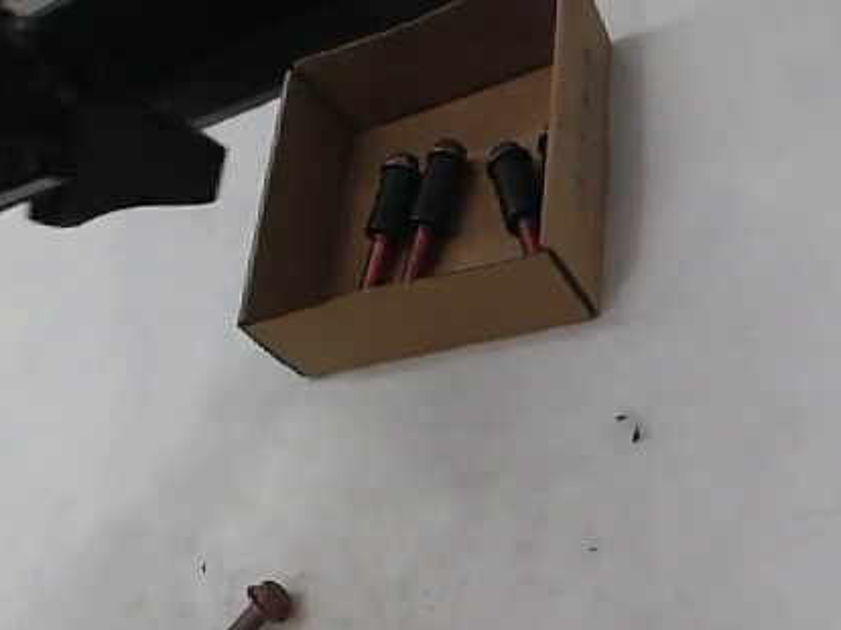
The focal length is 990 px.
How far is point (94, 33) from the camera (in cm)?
70.5
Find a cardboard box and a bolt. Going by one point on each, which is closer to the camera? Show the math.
Cardboard box: at (482, 72), depth ≈ 49.2 cm
Bolt: at (271, 600), depth ≈ 42.1 cm
Depths: 42.1 < 49.2
Answer: bolt
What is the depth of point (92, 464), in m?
0.54
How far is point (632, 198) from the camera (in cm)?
42.6
